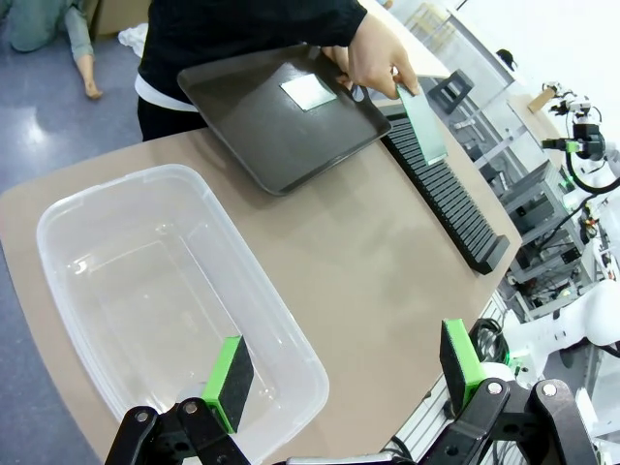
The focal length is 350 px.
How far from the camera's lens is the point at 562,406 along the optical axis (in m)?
0.071

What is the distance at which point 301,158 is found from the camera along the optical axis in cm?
60.2

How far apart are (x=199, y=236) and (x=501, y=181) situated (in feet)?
9.811

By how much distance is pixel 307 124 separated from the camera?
0.643 m

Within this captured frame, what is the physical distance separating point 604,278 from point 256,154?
8.461ft

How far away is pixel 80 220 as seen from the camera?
343mm

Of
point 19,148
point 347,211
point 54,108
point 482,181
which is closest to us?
point 347,211

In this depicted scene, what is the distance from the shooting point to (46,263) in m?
0.267

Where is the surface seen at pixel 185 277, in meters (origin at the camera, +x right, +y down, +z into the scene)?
(-0.165, 0.053, 0.445)

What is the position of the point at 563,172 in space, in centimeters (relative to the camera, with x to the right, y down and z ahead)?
(208.3, -53.2, 233.3)

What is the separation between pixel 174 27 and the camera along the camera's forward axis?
19.69 inches

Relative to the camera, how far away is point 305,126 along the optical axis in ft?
2.088

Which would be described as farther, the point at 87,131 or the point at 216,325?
the point at 87,131

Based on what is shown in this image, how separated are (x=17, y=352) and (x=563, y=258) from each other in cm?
313.9

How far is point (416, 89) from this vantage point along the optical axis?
0.503 m

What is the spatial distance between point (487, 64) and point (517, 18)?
0.687 m

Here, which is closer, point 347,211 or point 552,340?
point 347,211

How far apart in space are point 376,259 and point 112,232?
0.445m

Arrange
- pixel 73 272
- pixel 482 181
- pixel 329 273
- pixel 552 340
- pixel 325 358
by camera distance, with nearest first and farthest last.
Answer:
pixel 73 272
pixel 325 358
pixel 329 273
pixel 552 340
pixel 482 181

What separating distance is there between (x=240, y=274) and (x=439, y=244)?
512 millimetres

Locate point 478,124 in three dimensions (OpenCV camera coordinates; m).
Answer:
(1.932, -1.302, 3.590)

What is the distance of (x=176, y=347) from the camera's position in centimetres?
39.8

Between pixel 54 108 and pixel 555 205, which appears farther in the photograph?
pixel 555 205
